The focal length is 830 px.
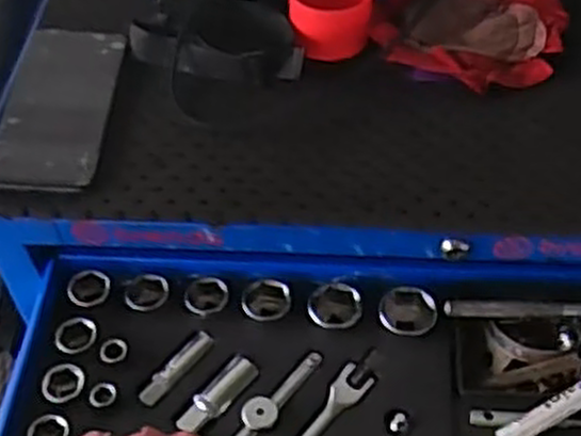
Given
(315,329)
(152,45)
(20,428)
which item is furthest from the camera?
(152,45)

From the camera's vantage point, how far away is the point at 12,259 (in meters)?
0.616

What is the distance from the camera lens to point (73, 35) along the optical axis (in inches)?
26.74

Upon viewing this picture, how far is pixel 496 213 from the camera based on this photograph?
1.882ft

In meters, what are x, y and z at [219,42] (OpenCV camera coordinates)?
(-0.056, -0.139, 0.661)

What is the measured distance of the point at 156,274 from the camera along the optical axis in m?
0.624

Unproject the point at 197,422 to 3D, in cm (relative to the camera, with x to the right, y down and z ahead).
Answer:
(-6.2, 13.7, 56.0)

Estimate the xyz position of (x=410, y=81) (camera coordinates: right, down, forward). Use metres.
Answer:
(0.093, -0.105, 0.642)

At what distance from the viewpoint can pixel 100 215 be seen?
0.582 meters

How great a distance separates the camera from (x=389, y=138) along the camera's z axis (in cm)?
61.4

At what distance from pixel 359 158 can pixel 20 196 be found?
238mm

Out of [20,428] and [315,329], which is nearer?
[20,428]

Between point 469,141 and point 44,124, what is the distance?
0.309 m

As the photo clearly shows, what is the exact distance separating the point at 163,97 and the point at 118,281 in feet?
0.472

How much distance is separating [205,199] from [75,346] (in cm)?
14.3

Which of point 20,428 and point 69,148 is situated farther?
point 69,148

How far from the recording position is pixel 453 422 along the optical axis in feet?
1.807

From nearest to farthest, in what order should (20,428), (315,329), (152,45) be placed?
1. (20,428)
2. (315,329)
3. (152,45)

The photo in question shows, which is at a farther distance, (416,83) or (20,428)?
(416,83)

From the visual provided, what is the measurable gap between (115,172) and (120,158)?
1.4 cm

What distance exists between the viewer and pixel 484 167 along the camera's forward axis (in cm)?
59.7

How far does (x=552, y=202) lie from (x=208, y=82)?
272mm

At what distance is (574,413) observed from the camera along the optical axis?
0.541 m
